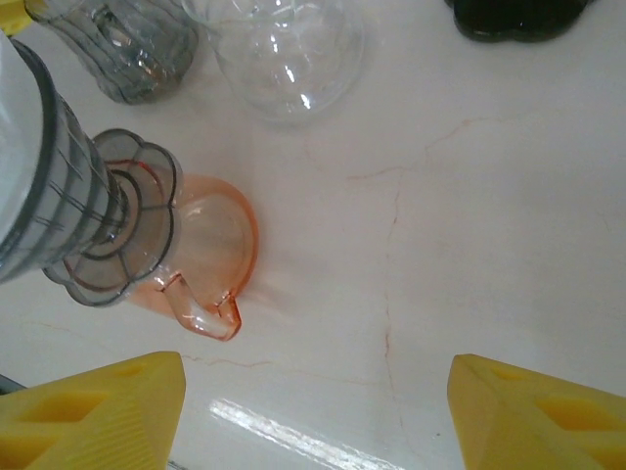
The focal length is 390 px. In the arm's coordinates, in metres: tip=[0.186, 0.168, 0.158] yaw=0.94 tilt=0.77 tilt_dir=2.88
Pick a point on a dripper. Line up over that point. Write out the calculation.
Dripper: pixel (54, 196)
Spot straight below the gripper: (398, 348)
Gap right in the image ≈ -0.090 m
Gap up in the image ≈ 0.053 m
Image right, in the arm's axes = (cos(yaw), sin(yaw)) = (cos(0.94), sin(0.94)) = (0.590, 0.808)
Image up, in the arm's axes = (-sin(yaw), cos(yaw)) = (-0.808, 0.590)
Move = gap right * image right + gap up * image up = -0.090 * (0.590, 0.808) + 0.053 * (-0.808, 0.590) = (-0.096, -0.041) m
Target = tip + move = (0.186, 0.168) + (-0.096, -0.041) = (0.090, 0.127) m
Distance to move = sqrt((-0.096)^2 + (-0.041)^2) = 0.104 m
Lined up before moving (within 0.02 m)? 0.104 >= 0.02, so no
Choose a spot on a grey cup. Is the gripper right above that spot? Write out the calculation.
Grey cup: pixel (136, 44)
Spot straight below the gripper: (398, 348)
Gap right in the image ≈ -0.173 m
Gap up in the image ≈ 0.214 m
Image right, in the arm's axes = (cos(yaw), sin(yaw)) = (cos(0.94), sin(0.94)) = (0.590, 0.808)
Image up, in the arm's axes = (-sin(yaw), cos(yaw)) = (-0.808, 0.590)
Move = gap right * image right + gap up * image up = -0.173 * (0.590, 0.808) + 0.214 * (-0.808, 0.590) = (-0.275, -0.014) m
Target = tip + move = (0.186, 0.168) + (-0.275, -0.014) = (-0.089, 0.154) m
Distance to move = sqrt((-0.275)^2 + (-0.014)^2) = 0.275 m
Lined up (within 0.02 m)? 0.275 >= 0.02, so no
